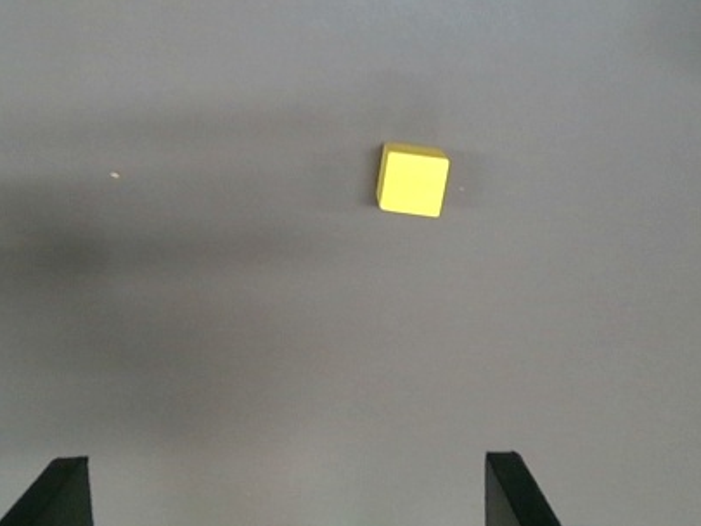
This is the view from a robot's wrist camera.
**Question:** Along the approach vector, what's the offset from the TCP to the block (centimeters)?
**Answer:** About 38.5 cm

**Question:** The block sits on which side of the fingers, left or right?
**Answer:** Right

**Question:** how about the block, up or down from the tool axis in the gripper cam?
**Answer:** Up

